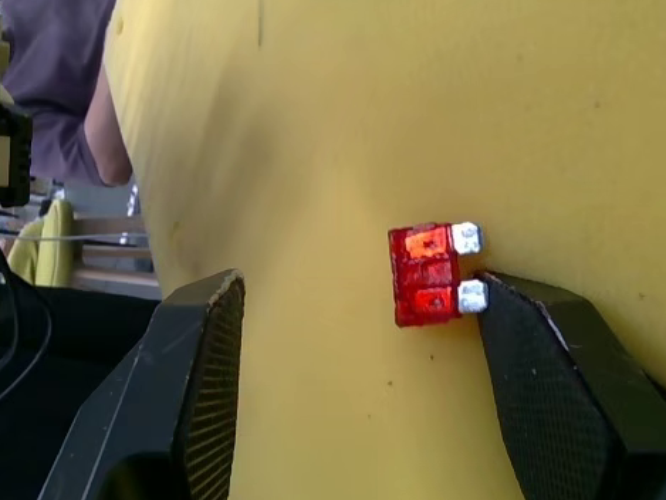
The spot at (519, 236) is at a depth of 94mm.
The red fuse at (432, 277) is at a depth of 98mm.
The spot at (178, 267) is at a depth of 242mm.
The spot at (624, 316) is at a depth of 79mm.
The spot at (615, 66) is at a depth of 80mm.
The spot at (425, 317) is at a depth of 98mm.
